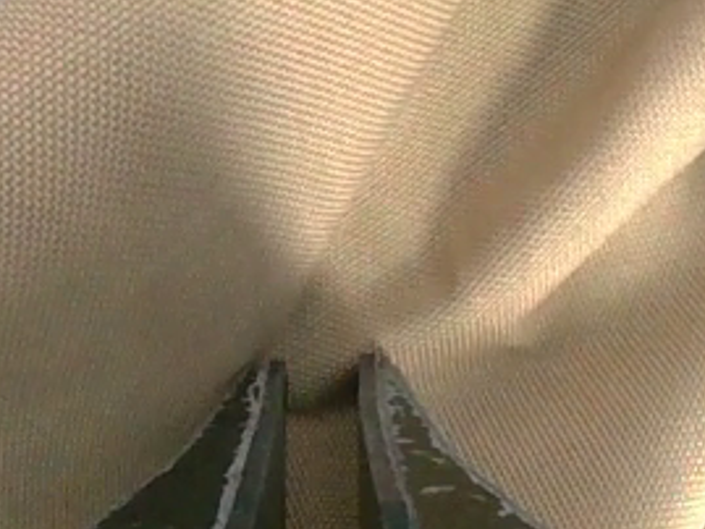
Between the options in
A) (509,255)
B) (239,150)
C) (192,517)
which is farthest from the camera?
(509,255)

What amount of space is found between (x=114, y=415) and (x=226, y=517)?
37 mm

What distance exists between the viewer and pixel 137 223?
11.5 centimetres

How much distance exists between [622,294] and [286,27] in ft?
0.195

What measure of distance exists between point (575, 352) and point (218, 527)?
0.068m

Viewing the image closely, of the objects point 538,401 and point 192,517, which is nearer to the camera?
point 192,517

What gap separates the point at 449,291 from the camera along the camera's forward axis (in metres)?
0.144

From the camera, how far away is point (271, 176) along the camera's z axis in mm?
122

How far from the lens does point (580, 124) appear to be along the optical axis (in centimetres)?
13.8

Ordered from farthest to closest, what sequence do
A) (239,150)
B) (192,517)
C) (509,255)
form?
(509,255), (239,150), (192,517)

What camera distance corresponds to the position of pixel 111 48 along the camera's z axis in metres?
0.104

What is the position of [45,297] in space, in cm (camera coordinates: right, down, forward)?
(-3.0, 0.3, 11.2)

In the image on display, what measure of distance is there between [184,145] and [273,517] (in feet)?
0.131

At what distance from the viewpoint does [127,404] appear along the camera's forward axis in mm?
126

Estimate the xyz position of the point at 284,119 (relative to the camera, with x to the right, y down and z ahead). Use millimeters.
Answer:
(-7, -15, 119)

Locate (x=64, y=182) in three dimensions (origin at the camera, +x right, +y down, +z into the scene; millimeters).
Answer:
(-27, -8, 107)

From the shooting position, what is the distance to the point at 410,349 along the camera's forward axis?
5.70 inches

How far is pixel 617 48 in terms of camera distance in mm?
139

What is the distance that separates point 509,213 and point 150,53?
0.053 meters

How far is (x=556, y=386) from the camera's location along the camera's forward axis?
14.4 cm

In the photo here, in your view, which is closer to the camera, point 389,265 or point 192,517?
point 192,517

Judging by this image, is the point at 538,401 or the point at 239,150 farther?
the point at 538,401
